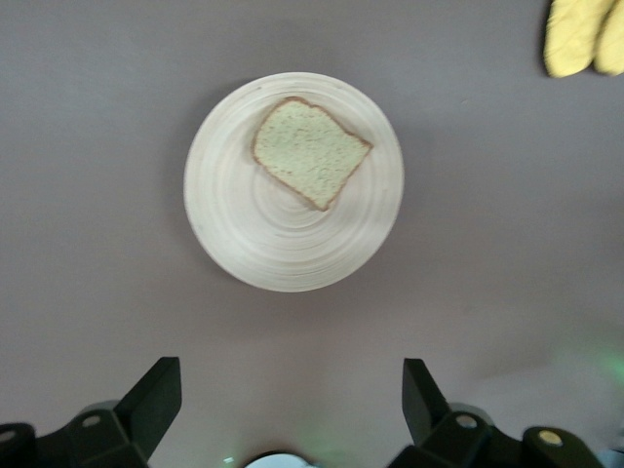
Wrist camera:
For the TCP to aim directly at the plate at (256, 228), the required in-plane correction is 73 mm to the left and 43 mm up.
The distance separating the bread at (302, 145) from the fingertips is 380 mm.
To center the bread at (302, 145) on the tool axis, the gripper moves 7 mm to the left and 154 mm up.
